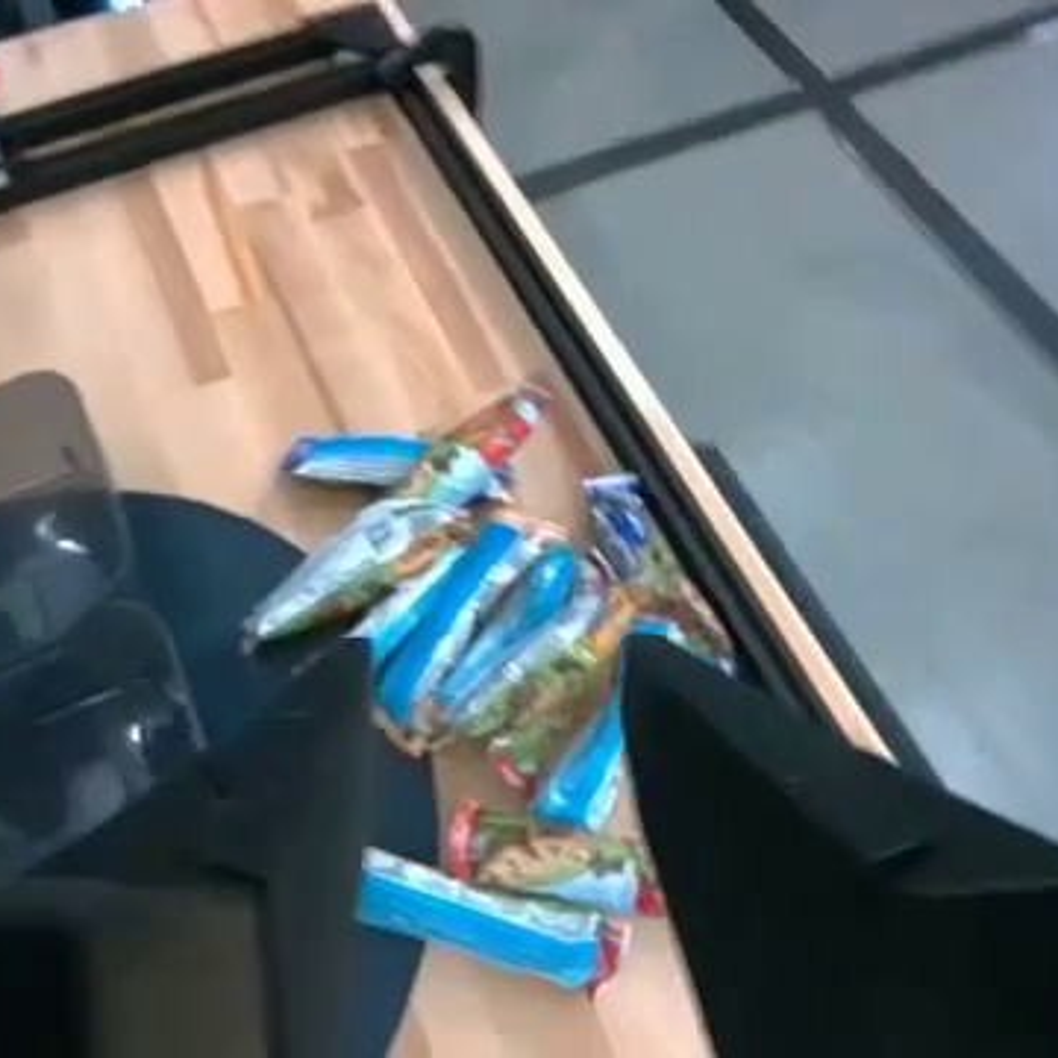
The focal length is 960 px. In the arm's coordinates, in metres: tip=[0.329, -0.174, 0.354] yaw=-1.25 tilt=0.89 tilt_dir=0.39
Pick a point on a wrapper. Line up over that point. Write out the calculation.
Wrapper: pixel (553, 941)
Going straight down, the gripper lands at: (518, 978)
Error right in the picture ≈ 0.016 m
Error up in the picture ≈ 0.013 m
Picture right, in the arm's axes = (cos(yaw), sin(yaw)) = (cos(-1.25), sin(-1.25)) = (0.315, -0.949)
Picture up, in the arm's axes = (-sin(yaw), cos(yaw)) = (0.949, 0.315)
Move = error right · picture right + error up · picture up = 0.016 · (0.315, -0.949) + 0.013 · (0.949, 0.315) = (0.017, -0.011) m
Goal = tip + move = (0.329, -0.174) + (0.017, -0.011) = (0.346, -0.185) m
Distance to move = √(0.017² + (-0.011)²) = 0.02025 m
Lined up before moving (within 0.02 m)? 0.02025 ≥ 0.02, so no
